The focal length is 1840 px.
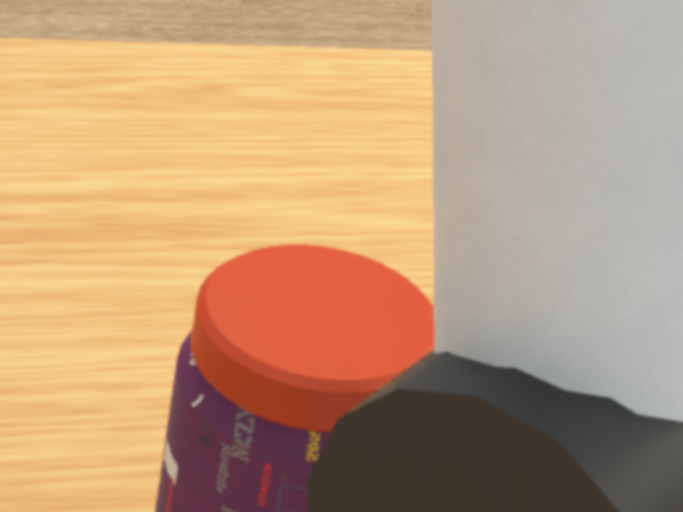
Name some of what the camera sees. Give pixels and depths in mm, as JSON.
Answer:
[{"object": "jar", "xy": [255, 459], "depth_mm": 419}]

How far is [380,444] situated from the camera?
0.938 feet

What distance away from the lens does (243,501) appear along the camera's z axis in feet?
1.398

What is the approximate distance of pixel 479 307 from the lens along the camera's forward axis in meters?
0.279

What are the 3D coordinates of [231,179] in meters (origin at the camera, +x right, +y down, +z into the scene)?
(-0.043, -0.030, 0.723)

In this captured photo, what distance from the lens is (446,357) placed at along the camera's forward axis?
0.944 ft

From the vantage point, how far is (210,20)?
2374 millimetres

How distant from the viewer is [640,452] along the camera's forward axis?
10.71 inches

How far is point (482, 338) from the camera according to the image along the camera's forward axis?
281 millimetres

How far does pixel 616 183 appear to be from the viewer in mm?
261
